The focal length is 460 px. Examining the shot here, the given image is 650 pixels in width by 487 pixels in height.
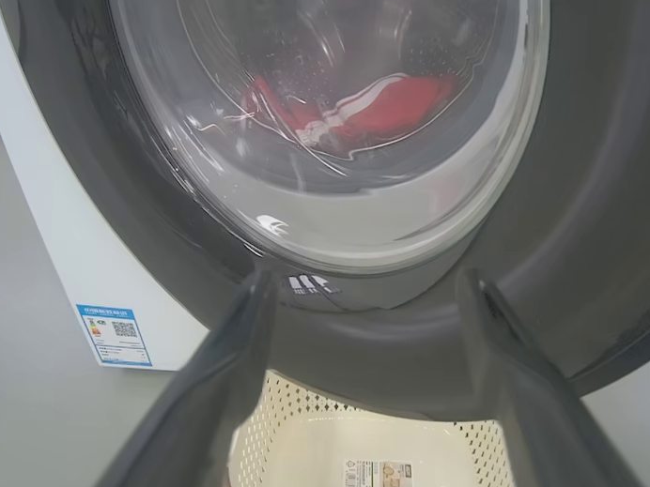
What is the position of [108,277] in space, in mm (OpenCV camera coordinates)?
(-231, 37, 510)

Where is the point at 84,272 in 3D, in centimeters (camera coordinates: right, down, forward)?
(-25.6, 3.1, 51.0)

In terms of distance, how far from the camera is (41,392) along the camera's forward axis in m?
0.587

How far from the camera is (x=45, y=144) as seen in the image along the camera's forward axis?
0.423 metres

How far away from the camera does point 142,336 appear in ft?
1.837

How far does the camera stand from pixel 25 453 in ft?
1.734

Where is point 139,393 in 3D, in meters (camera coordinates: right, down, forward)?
(-0.231, 0.189, 0.593)

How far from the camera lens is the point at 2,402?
57.4cm

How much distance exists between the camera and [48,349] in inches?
25.07

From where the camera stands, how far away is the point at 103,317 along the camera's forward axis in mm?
549

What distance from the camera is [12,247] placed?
2.575 ft

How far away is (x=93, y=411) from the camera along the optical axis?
57.3 centimetres
